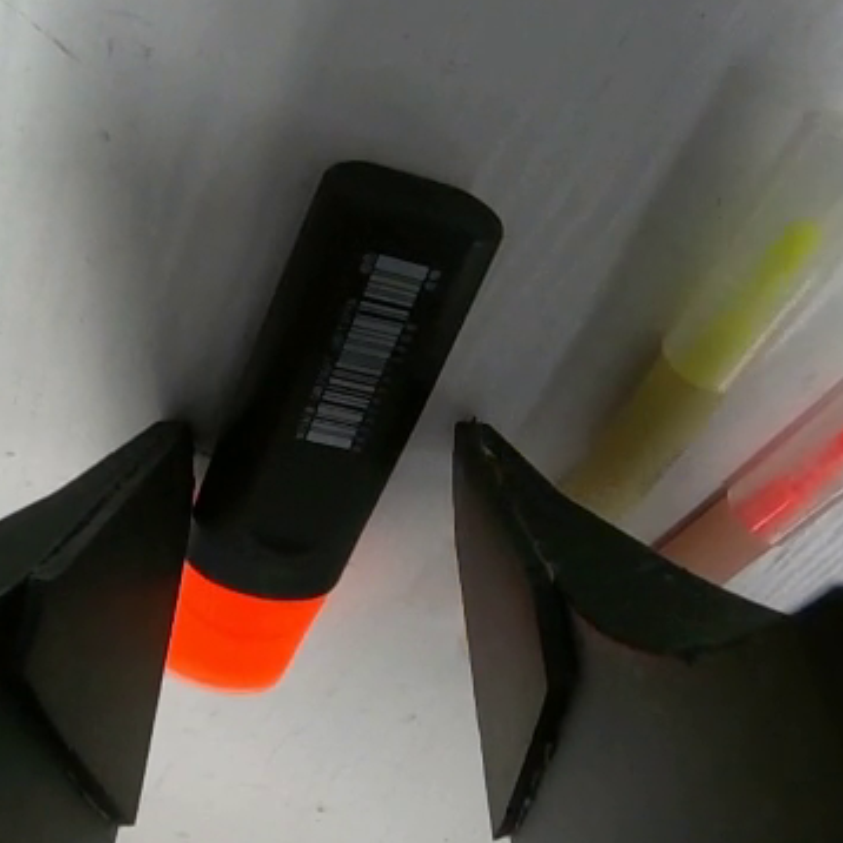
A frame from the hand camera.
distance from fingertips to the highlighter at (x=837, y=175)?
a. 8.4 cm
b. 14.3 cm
a. 8.4 cm

